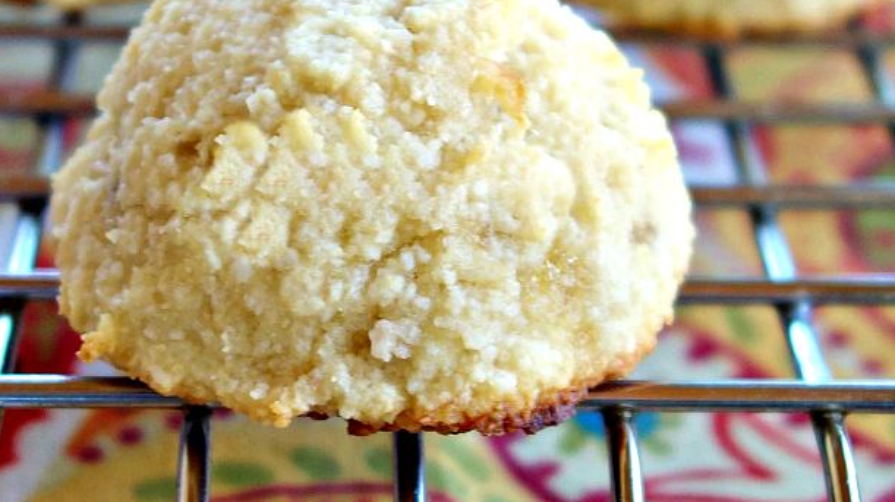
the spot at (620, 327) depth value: 16.7 cm.
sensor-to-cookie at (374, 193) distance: 16.2 cm.
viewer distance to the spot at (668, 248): 17.3 cm.
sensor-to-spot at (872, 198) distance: 19.3 cm.
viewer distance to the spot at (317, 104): 16.4 cm.
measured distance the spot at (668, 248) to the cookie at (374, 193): 2.7 cm.
